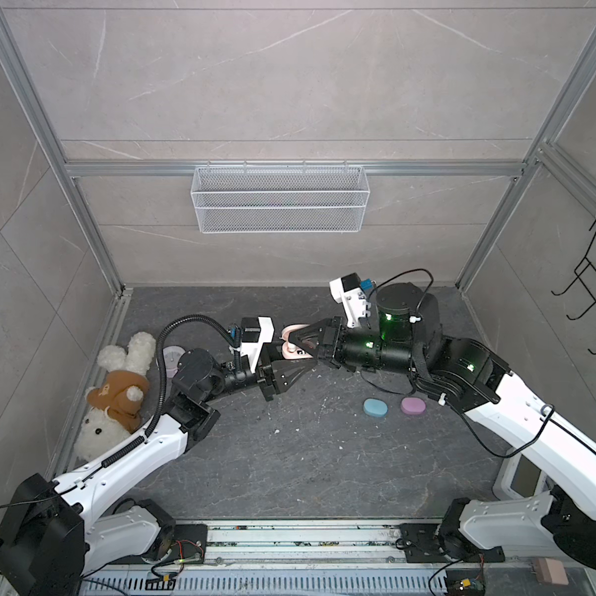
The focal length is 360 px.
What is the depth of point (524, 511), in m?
0.527
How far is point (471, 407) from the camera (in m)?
0.432
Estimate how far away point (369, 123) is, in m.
0.871
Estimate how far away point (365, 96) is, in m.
0.816
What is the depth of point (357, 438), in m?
0.900
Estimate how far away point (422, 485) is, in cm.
82.8
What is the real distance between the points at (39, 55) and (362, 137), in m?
0.730
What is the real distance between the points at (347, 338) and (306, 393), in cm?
48.9
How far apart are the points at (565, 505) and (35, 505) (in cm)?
66.9
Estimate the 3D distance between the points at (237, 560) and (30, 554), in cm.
44.6
